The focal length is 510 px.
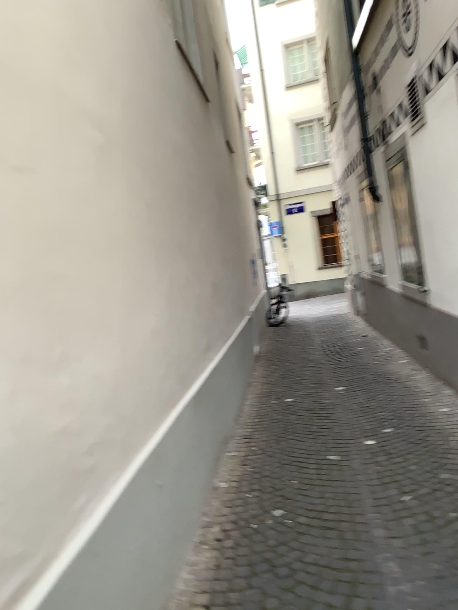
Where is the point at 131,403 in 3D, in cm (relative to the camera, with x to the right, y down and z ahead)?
(-44, 44, 225)

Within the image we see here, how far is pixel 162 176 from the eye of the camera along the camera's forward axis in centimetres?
325

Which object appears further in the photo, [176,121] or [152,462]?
[176,121]

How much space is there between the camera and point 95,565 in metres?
1.65

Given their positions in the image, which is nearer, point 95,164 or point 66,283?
point 66,283

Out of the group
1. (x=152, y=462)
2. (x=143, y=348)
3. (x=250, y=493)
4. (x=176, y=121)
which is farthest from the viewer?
(x=176, y=121)

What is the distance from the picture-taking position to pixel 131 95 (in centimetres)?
278

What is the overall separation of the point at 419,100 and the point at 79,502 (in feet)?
14.4

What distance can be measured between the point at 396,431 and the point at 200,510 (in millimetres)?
1837

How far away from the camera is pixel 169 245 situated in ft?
10.7

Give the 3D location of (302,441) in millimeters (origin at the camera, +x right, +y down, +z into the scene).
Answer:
(598, 1127, 4164)

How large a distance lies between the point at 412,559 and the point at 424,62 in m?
3.79

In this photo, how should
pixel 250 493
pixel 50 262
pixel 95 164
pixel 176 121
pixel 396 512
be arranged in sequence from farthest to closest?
1. pixel 176 121
2. pixel 250 493
3. pixel 396 512
4. pixel 95 164
5. pixel 50 262

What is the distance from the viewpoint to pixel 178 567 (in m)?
2.46

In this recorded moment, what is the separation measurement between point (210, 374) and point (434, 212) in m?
2.59

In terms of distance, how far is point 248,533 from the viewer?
2.81 m

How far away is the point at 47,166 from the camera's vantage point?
5.70ft

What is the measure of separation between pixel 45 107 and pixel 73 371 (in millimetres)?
923

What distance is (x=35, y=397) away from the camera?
4.89ft

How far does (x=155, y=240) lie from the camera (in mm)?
2926

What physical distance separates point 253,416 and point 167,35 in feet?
11.4

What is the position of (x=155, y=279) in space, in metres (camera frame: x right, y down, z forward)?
(-0.42, -0.14, 2.85)

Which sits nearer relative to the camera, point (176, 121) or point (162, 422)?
point (162, 422)
